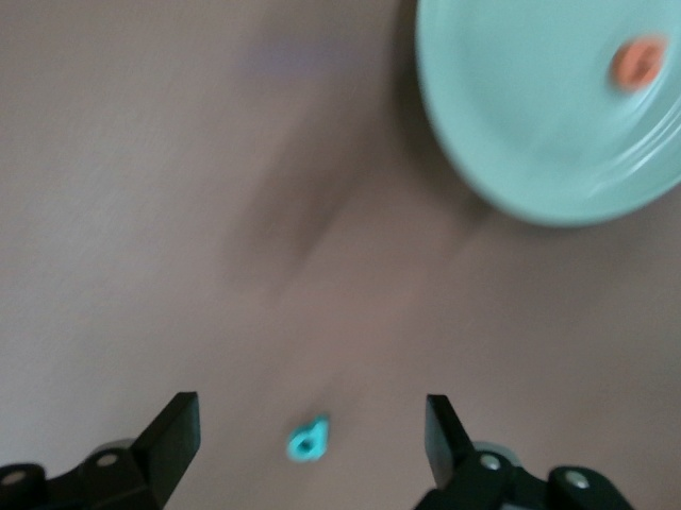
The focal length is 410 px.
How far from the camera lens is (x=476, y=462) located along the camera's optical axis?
0.348 feet

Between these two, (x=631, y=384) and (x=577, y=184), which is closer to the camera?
(x=577, y=184)

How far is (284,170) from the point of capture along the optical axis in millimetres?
222

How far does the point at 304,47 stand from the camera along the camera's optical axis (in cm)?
20.2

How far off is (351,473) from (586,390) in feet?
0.621

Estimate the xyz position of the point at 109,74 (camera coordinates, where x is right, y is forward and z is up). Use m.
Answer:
(-0.112, 0.195, 0.087)

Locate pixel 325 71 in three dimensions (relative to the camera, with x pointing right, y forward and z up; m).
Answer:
(-0.009, 0.207, 0.094)

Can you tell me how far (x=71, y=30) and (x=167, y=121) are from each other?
0.054 metres

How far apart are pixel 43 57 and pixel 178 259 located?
113mm

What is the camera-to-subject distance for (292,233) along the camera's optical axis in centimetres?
23.5

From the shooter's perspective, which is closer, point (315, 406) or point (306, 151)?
point (306, 151)

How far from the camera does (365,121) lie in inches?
8.59

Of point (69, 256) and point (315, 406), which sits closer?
point (69, 256)

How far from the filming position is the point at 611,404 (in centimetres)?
31.9

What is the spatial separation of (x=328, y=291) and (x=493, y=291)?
108mm

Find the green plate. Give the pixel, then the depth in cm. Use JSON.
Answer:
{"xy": [531, 139], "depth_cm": 22.4}

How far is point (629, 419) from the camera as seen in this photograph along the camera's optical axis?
0.328m

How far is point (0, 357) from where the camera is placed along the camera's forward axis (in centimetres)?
23.6
